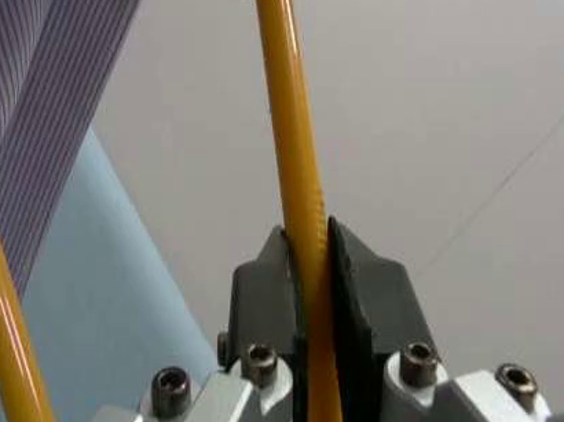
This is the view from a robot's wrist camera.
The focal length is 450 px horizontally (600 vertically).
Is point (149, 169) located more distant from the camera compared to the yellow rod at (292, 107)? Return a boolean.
True
